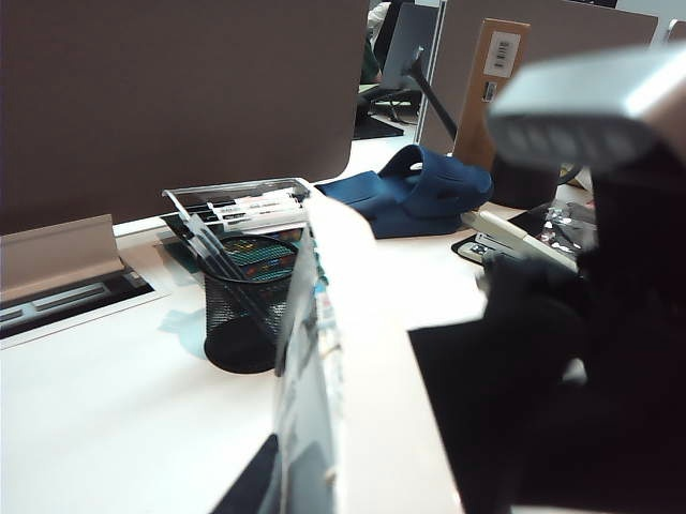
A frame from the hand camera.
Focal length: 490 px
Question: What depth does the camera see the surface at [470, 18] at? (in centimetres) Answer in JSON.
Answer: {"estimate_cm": 87.5}

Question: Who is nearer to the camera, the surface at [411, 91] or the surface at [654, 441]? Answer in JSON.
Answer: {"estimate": "surface at [654, 441]"}

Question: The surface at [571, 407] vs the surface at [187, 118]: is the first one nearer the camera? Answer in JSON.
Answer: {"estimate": true}

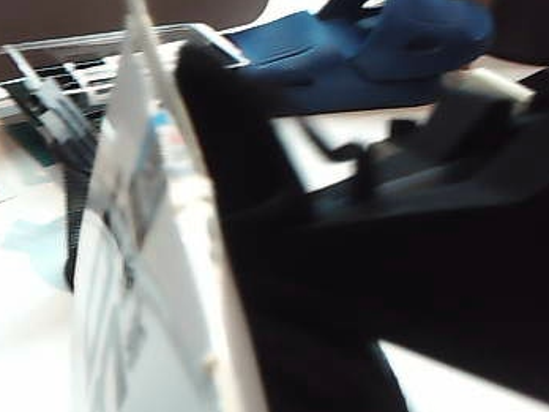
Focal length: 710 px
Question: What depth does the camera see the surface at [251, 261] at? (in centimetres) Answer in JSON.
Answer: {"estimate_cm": 14.8}

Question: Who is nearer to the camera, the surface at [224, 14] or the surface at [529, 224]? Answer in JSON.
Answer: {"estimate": "surface at [529, 224]"}

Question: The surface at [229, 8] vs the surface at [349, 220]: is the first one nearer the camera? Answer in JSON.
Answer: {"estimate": false}

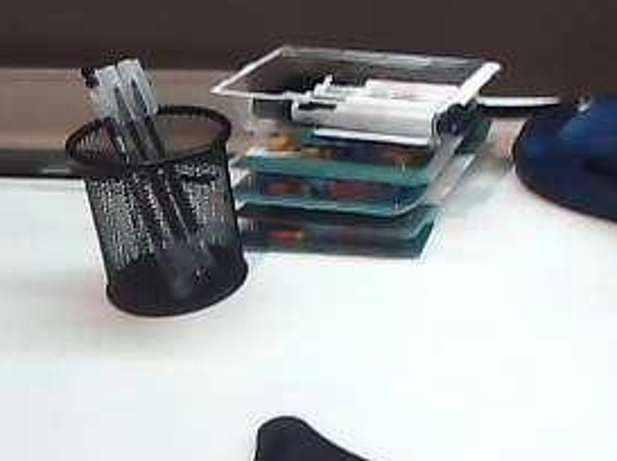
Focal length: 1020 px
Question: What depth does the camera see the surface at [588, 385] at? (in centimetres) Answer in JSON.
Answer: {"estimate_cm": 50.7}

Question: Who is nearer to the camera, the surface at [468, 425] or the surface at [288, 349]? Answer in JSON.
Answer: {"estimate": "surface at [468, 425]"}

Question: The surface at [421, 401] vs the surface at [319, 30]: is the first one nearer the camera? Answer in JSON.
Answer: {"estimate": true}

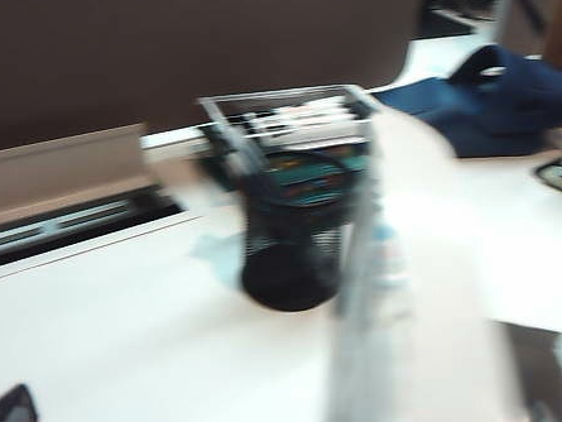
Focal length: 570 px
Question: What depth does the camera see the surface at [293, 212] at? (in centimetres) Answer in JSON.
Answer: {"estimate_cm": 41.6}

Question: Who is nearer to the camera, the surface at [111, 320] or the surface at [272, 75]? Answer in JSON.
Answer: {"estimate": "surface at [111, 320]"}

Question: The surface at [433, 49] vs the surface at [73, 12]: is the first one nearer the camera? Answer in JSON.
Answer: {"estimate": false}

